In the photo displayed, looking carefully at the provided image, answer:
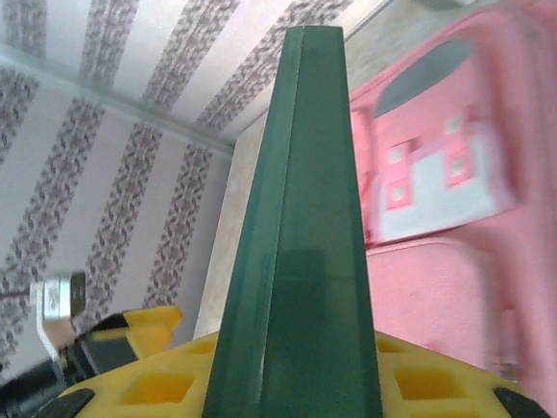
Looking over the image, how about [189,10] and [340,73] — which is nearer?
[340,73]

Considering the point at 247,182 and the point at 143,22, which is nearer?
the point at 143,22

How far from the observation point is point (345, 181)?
0.293ft

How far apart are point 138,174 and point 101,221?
136mm

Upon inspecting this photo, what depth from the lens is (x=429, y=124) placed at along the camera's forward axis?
0.987 ft

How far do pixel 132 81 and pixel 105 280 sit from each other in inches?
16.95

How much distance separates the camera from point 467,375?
6.7cm

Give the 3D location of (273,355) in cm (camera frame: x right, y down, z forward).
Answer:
(-0.1, 2.4, 6.2)

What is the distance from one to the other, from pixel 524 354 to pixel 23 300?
80.6 centimetres

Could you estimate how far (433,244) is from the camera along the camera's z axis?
0.863 ft

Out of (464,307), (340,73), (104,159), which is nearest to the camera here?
(340,73)

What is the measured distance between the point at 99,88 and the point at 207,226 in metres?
0.397

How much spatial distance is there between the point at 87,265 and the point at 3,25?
491mm

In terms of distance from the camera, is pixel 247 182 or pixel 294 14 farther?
pixel 247 182

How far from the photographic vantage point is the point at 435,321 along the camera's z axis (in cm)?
23.7

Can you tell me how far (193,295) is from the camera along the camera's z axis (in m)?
0.878

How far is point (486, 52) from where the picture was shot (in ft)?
0.883

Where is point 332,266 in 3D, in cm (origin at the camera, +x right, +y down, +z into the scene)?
(1.1, 1.1, 7.3)

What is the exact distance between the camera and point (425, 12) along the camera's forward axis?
0.451 meters

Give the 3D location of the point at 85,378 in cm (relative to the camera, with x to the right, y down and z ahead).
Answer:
(-15.4, 13.5, 30.4)

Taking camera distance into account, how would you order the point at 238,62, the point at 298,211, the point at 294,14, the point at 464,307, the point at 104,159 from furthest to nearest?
the point at 104,159
the point at 238,62
the point at 294,14
the point at 464,307
the point at 298,211

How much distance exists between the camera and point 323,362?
0.061 metres

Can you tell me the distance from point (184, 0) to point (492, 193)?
22.50 inches
